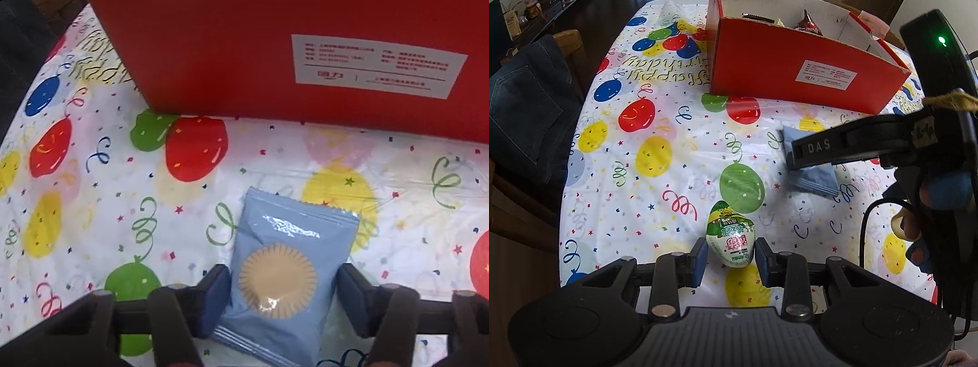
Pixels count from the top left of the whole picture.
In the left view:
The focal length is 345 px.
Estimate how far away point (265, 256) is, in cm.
14.8
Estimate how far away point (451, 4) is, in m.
0.107
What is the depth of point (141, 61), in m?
0.171
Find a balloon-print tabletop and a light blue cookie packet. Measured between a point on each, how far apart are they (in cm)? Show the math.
Balloon-print tabletop: pixel (431, 201), depth ≈ 17.9 cm
Light blue cookie packet: pixel (287, 274), depth ≈ 14.4 cm
Offset across the image ≈ 8.5 cm
Depth offset = 17.9 − 14.4 = 3.5 cm
Total distance = √(offset across the image² + depth offset²) = √(8.5² + 3.5²) = 9.2 cm
